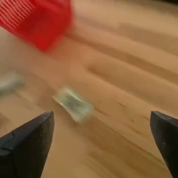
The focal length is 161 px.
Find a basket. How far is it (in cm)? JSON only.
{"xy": [30, 18], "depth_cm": 33.6}
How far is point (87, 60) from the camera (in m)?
0.271
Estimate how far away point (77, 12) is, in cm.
31.8
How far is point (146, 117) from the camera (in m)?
0.218
